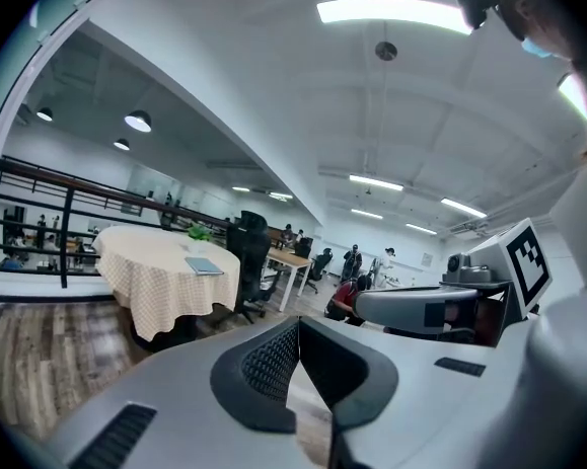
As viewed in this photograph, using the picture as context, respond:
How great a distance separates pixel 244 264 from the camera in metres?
1.39

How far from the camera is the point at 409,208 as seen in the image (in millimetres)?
4792

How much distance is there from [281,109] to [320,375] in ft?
10.68

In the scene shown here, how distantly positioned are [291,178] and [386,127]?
2.27 meters

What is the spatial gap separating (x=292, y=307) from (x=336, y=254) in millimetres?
3768

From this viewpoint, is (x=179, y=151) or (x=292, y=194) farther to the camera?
(x=179, y=151)

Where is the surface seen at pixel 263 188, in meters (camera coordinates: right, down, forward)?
(-1.201, -1.805, 5.881)

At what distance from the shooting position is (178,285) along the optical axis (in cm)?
60.4

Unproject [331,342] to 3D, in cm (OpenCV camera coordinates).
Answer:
(1.9, 5.6, 6.7)

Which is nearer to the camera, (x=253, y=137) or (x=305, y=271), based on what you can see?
(x=253, y=137)

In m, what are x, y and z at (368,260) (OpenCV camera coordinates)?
(2.869, 1.001, 5.437)

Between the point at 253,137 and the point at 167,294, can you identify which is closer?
the point at 167,294

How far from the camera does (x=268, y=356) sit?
65 millimetres

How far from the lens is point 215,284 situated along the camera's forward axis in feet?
2.57

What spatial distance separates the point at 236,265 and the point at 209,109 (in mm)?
1764

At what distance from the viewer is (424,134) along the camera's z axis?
2.07 metres

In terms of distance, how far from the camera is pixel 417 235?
5.19 m

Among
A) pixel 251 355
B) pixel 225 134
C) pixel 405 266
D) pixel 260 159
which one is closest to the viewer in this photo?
pixel 251 355

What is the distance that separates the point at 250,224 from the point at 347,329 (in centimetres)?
129.8

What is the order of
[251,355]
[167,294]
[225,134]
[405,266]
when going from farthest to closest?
[405,266] → [225,134] → [167,294] → [251,355]

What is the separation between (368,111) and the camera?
2191mm

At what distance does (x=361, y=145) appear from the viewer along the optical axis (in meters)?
3.13

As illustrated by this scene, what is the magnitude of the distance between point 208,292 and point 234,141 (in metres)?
2.12
